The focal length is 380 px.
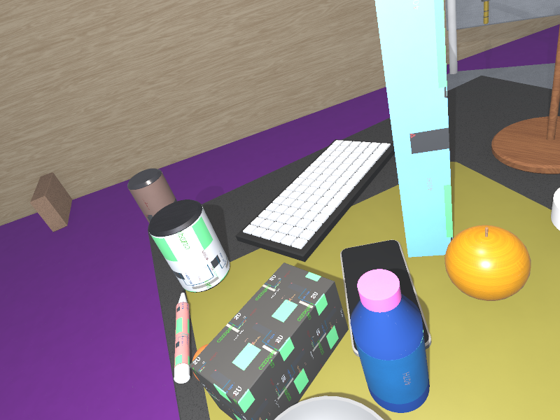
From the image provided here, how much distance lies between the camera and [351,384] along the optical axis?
0.362 m

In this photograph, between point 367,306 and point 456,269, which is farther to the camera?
point 456,269

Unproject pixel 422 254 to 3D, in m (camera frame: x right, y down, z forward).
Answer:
(0.171, 0.054, 0.462)

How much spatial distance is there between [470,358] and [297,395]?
0.532ft

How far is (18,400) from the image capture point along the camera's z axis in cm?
140.2

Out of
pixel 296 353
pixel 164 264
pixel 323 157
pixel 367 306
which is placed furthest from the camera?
pixel 323 157

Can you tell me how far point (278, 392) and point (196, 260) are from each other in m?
0.212

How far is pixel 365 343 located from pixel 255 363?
0.310 feet

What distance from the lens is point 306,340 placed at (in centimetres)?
35.2

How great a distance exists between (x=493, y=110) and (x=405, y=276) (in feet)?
1.449

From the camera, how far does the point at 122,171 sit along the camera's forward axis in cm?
275.5

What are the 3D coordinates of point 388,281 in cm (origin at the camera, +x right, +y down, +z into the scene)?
(7.8, 5.2, 27.8)

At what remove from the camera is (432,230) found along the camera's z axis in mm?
438

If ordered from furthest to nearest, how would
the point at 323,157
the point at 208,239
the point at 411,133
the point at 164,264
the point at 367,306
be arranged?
1. the point at 323,157
2. the point at 164,264
3. the point at 208,239
4. the point at 411,133
5. the point at 367,306

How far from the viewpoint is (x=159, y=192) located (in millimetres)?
555

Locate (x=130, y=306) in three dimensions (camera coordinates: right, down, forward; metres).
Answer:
(-0.642, 0.414, 1.650)

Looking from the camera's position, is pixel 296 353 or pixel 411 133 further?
pixel 411 133

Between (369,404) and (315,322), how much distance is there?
8.5 centimetres

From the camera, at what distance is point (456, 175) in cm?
57.4

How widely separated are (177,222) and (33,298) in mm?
1856

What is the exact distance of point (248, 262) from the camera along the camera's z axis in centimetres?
54.8

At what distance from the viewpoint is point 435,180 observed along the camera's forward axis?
1.307 feet
